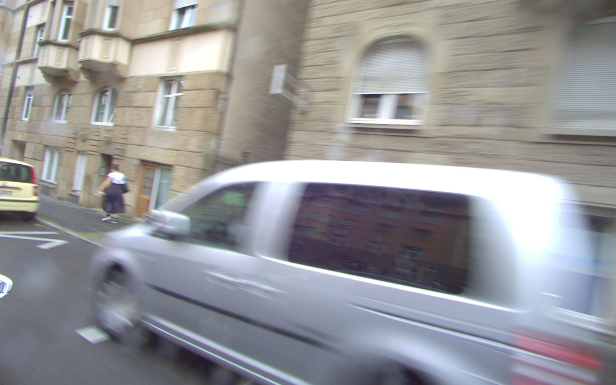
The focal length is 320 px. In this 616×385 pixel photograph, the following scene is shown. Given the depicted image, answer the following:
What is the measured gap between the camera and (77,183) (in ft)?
44.0

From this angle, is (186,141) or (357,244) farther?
(186,141)

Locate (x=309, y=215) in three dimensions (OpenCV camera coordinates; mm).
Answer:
(-3, 87, 1994)

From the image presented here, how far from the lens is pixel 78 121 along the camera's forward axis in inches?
531

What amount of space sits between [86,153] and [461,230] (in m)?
15.4

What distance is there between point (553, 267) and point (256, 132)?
10320 mm

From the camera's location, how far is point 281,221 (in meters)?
2.22

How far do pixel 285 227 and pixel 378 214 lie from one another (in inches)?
28.6

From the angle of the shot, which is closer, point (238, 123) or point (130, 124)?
point (238, 123)

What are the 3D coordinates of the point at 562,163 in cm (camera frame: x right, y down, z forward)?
(405, -58, 505)

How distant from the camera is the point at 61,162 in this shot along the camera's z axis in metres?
13.9

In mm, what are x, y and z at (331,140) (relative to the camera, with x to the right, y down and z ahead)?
(510, -1319, 7197)

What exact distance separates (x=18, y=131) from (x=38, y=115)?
231 centimetres

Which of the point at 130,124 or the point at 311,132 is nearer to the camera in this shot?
the point at 311,132

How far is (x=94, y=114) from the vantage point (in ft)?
43.4

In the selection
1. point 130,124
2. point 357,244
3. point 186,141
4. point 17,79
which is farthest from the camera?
point 17,79

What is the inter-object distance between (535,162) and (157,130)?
35.0 feet

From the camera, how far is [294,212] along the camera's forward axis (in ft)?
7.75

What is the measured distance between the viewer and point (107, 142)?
12.0 meters

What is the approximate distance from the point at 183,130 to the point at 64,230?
4097 millimetres

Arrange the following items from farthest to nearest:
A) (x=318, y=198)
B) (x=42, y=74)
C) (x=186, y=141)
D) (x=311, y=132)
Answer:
(x=42, y=74) → (x=186, y=141) → (x=311, y=132) → (x=318, y=198)

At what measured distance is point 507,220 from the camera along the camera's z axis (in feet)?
5.31

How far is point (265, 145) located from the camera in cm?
1148
